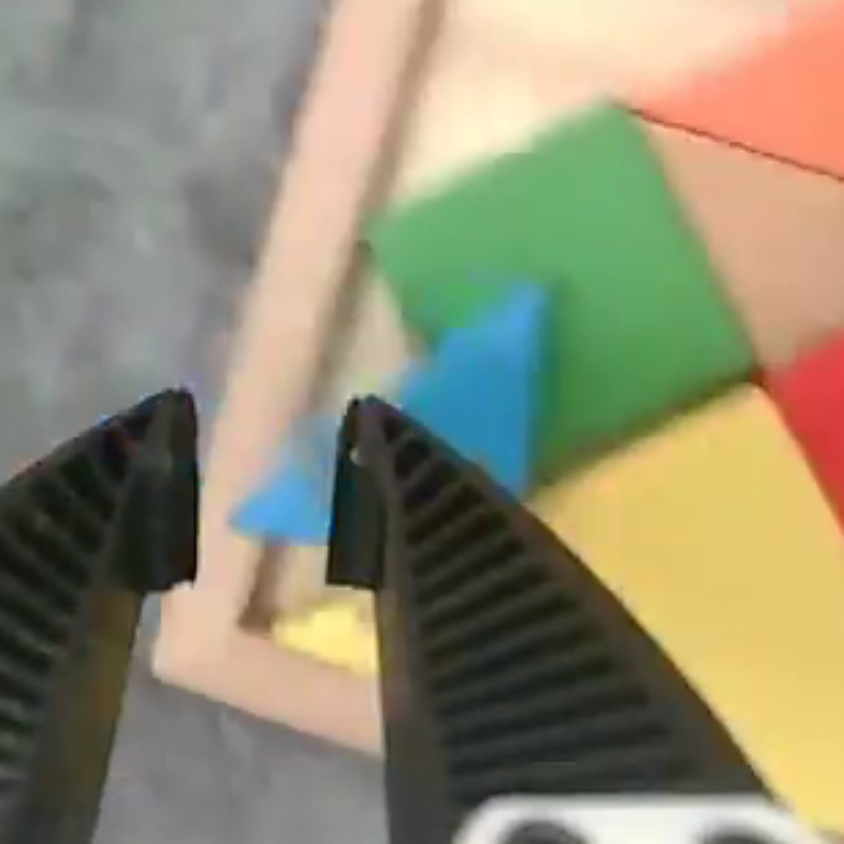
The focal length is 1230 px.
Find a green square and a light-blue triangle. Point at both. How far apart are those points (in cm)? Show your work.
Green square: at (577, 214), depth: about 15.1 cm
Light-blue triangle: at (473, 389), depth: about 14.4 cm
Difference in the image plane: about 2.5 cm
Depth difference = 15.1 - 14.4 = 0.7 cm
Distance = sqrt(difference in the image plane^2 + depth difference^2) = sqrt(2.5^2 + 0.7^2) = 2.6 cm
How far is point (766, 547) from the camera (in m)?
0.152
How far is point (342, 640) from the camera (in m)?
0.159
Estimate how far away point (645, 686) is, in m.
0.089
